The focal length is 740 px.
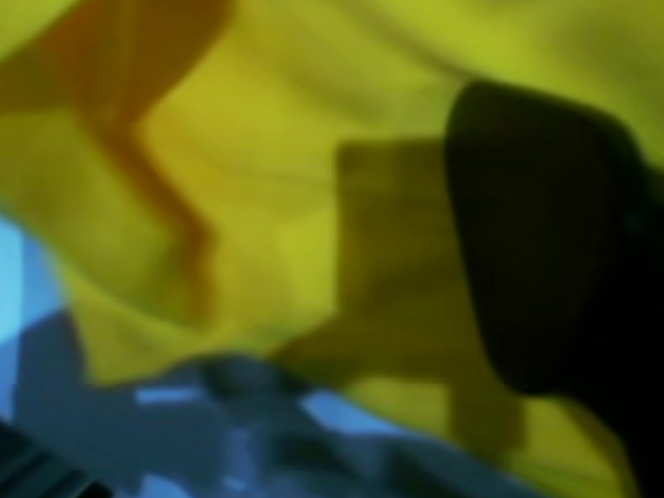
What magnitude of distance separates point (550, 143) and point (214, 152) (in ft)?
0.180

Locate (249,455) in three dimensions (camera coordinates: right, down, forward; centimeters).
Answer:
(-1.8, 4.5, 16.5)

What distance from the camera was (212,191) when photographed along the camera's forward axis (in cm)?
11.9

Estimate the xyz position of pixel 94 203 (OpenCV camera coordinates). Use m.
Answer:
(-0.039, -0.007, 0.117)

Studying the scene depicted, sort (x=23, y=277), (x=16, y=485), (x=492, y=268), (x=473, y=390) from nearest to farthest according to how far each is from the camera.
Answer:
(x=492, y=268) → (x=473, y=390) → (x=23, y=277) → (x=16, y=485)

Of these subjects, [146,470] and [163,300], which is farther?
[146,470]

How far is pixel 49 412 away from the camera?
185 mm

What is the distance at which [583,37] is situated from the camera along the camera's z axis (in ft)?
0.381

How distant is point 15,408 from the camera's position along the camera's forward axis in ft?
0.620

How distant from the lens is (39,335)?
0.179m

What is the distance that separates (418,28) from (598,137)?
0.037 m

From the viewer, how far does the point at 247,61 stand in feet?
0.365

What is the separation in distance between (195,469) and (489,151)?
0.112 metres

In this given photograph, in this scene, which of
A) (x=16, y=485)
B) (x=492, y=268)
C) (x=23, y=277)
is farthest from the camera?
(x=16, y=485)

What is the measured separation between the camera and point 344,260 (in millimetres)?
117

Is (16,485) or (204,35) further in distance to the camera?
(16,485)

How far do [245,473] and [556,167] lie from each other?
0.114 metres

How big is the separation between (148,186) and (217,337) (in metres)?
0.029

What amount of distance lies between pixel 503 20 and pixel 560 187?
1.86 inches

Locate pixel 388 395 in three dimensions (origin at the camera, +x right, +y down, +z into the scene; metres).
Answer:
(0.008, 0.023, 0.125)

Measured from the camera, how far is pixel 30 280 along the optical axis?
6.89 inches

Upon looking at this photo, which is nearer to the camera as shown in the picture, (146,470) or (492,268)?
(492,268)

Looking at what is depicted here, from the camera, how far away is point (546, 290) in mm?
81
